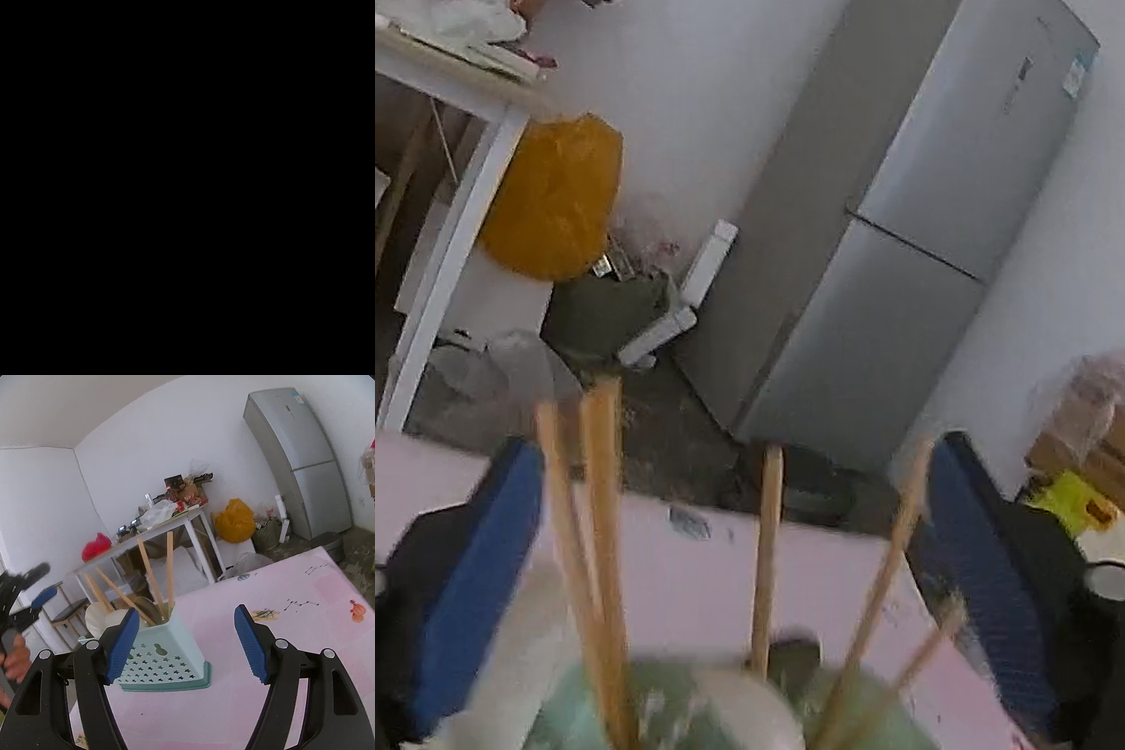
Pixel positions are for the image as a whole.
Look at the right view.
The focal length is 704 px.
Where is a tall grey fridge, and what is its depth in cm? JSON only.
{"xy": [917, 186], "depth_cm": 188.3}
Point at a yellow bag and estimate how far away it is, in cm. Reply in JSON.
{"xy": [552, 209], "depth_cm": 163.9}
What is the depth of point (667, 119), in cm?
216.9
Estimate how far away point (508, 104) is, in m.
0.840
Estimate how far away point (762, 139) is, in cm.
230.9
